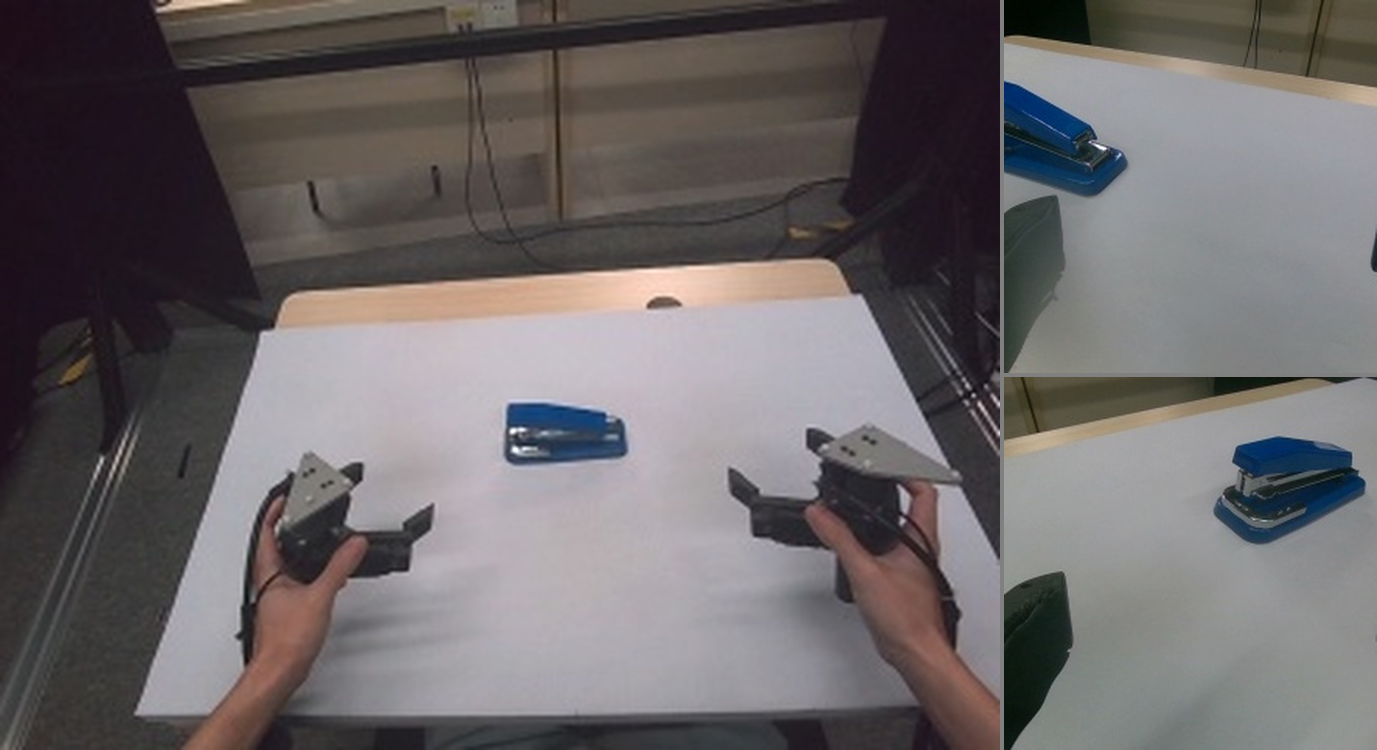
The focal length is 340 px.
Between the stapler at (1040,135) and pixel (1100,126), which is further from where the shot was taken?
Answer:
pixel (1100,126)
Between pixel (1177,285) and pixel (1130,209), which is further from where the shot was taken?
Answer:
pixel (1130,209)
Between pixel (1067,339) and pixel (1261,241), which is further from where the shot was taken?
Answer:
pixel (1261,241)
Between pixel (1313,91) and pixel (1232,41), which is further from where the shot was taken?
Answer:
pixel (1232,41)
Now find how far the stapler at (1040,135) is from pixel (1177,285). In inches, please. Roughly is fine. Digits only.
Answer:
6
